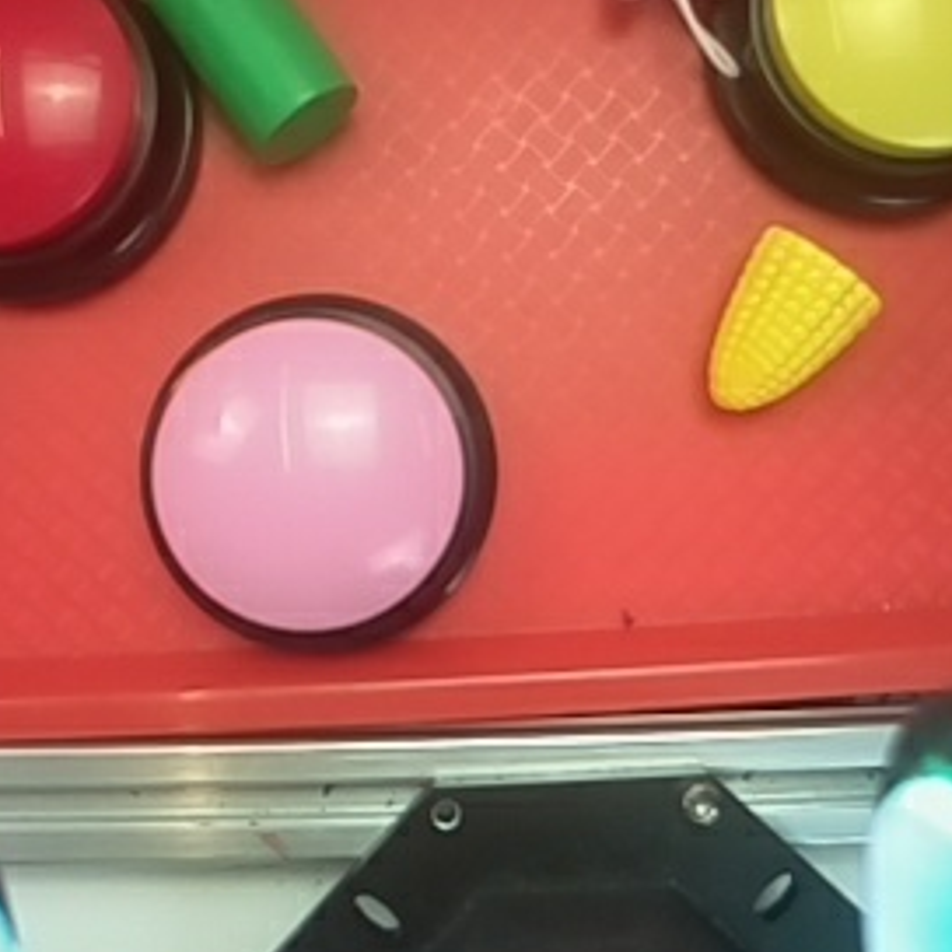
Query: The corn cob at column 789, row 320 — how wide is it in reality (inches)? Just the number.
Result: 1.1
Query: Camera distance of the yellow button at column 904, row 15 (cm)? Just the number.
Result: 26.0
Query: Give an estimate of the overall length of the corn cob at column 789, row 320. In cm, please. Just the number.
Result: 4.4
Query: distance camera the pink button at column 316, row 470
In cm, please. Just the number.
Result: 25.8
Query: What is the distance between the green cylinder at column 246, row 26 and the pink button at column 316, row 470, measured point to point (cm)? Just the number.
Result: 10.5
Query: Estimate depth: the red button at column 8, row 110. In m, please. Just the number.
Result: 0.259
